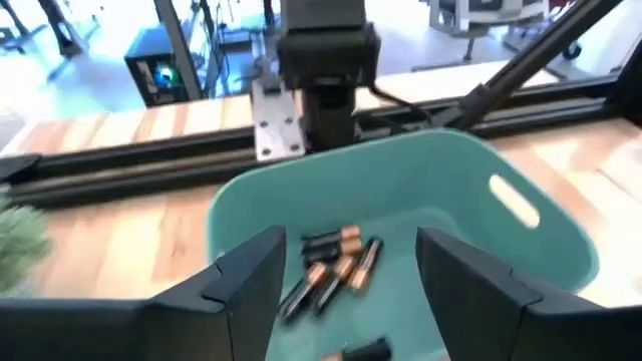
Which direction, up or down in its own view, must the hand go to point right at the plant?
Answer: Down
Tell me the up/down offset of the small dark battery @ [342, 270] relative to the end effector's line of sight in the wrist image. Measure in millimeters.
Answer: Down 89 mm
